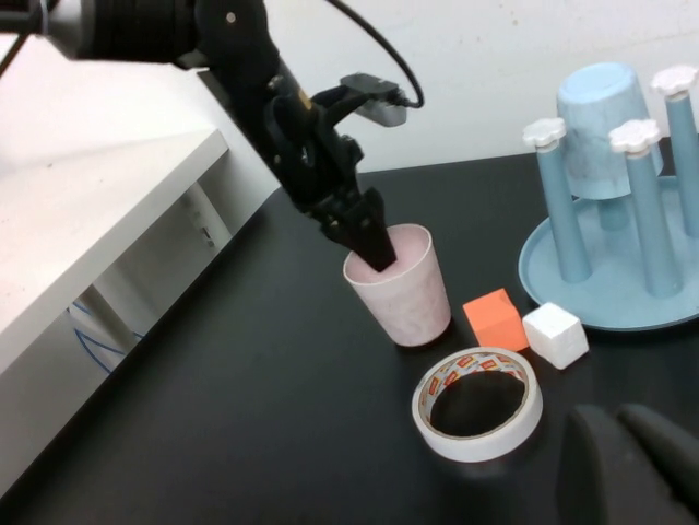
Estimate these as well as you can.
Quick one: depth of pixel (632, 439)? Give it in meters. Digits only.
0.097
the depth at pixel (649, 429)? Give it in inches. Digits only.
4.0
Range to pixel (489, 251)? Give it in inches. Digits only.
23.7
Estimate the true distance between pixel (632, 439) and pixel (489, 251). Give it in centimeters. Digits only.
51.6
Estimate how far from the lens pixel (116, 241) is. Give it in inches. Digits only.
33.5
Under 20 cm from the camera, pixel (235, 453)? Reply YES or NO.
NO
